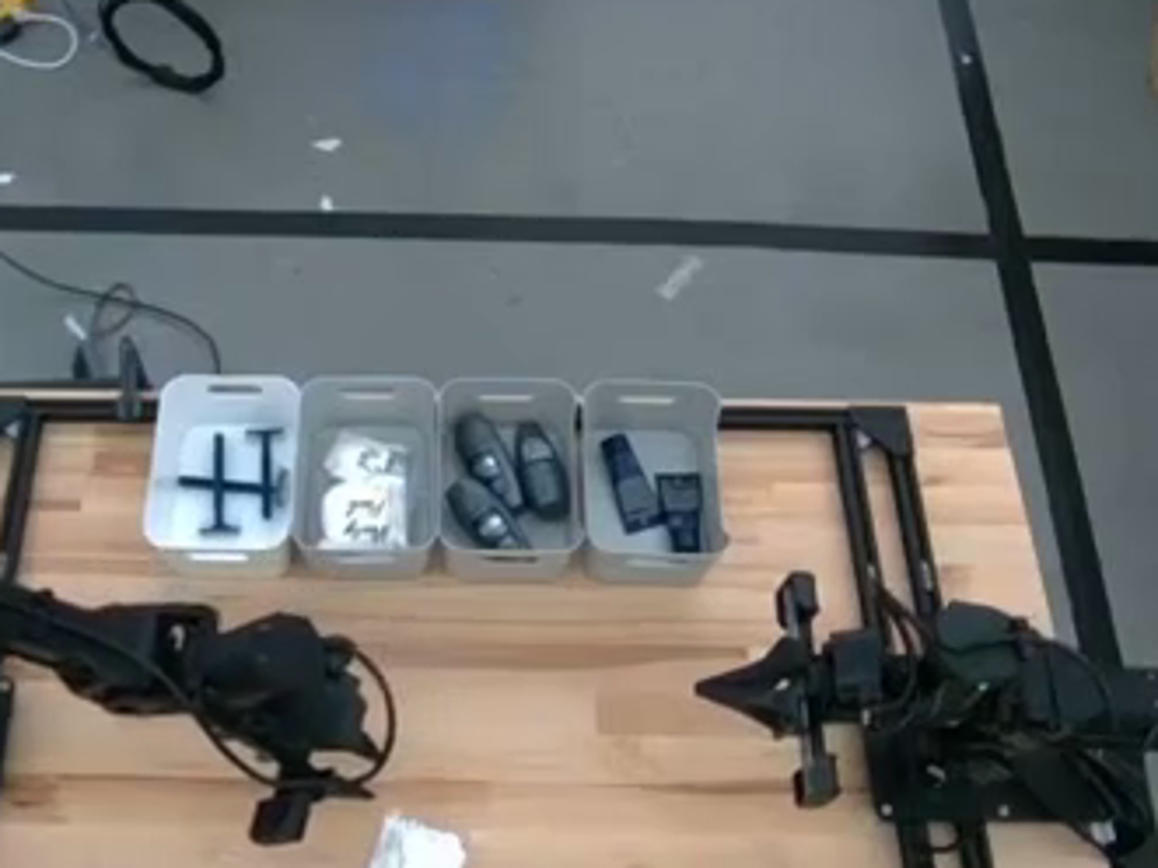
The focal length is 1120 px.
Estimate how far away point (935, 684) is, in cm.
81.8
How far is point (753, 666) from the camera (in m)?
0.878
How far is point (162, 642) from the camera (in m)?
0.822
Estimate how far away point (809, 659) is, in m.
0.867
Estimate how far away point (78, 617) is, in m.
0.783
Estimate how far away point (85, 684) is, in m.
0.796
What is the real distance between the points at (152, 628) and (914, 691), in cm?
57.8
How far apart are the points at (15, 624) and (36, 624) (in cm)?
1.6
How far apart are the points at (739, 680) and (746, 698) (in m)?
0.017
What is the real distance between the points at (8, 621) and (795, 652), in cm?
58.4
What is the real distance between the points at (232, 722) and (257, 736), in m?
0.025
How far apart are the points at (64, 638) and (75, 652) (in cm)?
1.2
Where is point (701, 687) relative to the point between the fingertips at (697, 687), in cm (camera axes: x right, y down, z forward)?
0.1, -0.1, -0.6
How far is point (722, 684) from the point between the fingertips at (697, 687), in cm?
1.9
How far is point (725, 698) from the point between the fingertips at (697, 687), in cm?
2.4
